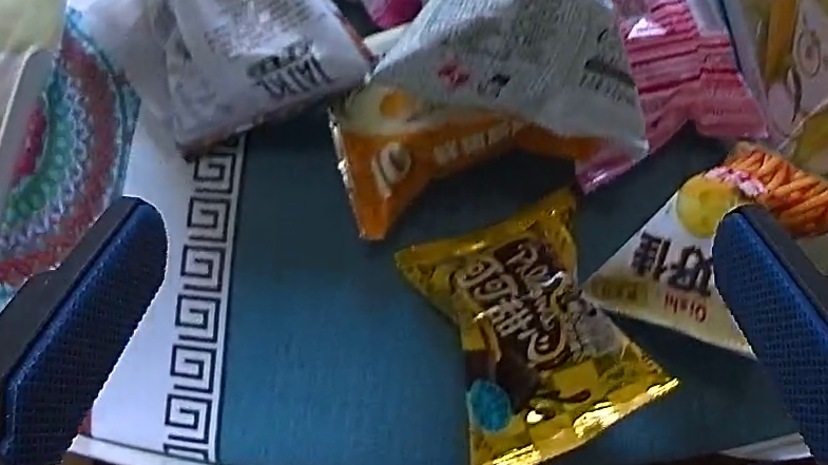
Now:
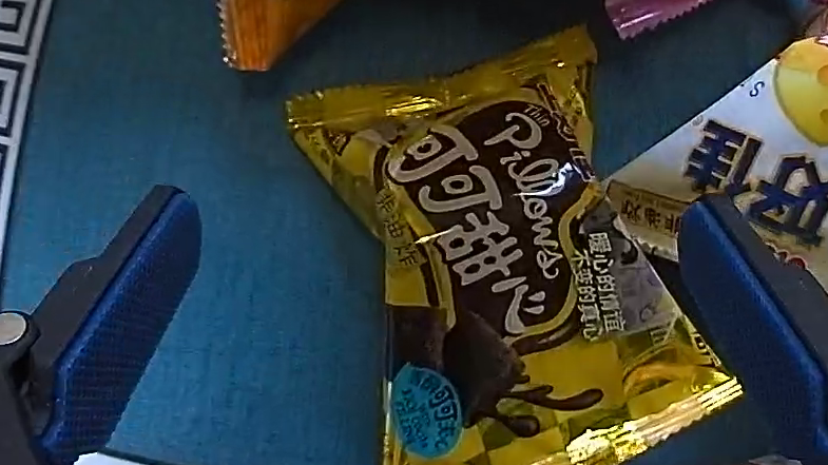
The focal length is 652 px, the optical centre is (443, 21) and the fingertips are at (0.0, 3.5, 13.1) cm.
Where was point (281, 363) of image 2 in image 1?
[405, 399]
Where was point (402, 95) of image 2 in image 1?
[461, 242]
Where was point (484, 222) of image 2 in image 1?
[510, 302]
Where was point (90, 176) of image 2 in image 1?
[277, 311]
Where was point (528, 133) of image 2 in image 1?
[530, 254]
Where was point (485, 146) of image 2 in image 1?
[507, 263]
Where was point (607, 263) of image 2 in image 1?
[579, 317]
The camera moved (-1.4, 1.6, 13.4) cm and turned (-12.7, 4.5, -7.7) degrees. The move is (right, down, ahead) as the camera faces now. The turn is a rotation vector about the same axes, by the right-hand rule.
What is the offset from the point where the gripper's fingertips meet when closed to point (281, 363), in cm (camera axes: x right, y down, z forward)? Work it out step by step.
Match in image 1: (405, 399)
Lens distortion: too large to triangulate
Depth by eye: about 15.5 cm
Right of the camera: about -4.4 cm
Down from the camera: about 9.3 cm
Offset = (right, down, depth) - fingertips = (-4.4, 9.3, 15.5) - (0.0, 3.5, 13.1) = (-4.4, 5.8, 2.4) cm
Is that point where the fingertips would close? no
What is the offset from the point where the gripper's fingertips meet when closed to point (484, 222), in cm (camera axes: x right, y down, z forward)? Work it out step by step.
Match in image 1: (510, 302)
Lens distortion: too large to triangulate
Depth by eye: about 13.8 cm
Right of the camera = (x - centre x) * depth / focal length = (484 - 443) * 13.8 / 652 = 0.9 cm
Down from the camera = (y - centre y) * depth / focal length = (222 - 21) * 13.8 / 652 = 4.3 cm
Offset = (right, down, depth) - fingertips = (0.9, 4.3, 13.8) - (0.0, 3.5, 13.1) = (0.9, 0.8, 0.7) cm
Is that point where the fingertips would close? maybe
